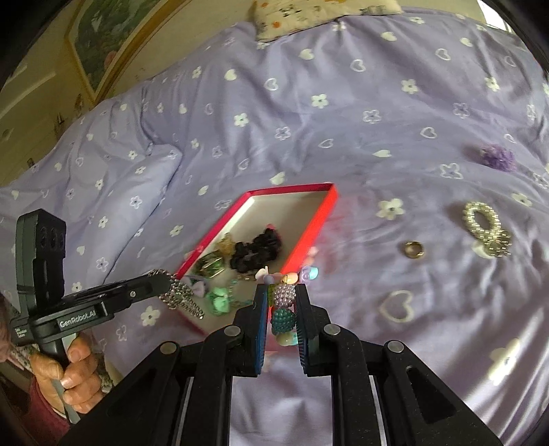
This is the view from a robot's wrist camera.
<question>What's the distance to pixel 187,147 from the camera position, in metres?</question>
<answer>0.715</answer>
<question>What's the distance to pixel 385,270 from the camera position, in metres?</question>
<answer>0.215</answer>
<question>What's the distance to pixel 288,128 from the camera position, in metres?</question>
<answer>0.526</answer>
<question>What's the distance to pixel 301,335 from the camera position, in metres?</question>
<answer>0.082</answer>
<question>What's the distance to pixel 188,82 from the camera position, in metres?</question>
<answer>0.531</answer>
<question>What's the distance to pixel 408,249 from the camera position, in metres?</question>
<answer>0.217</answer>
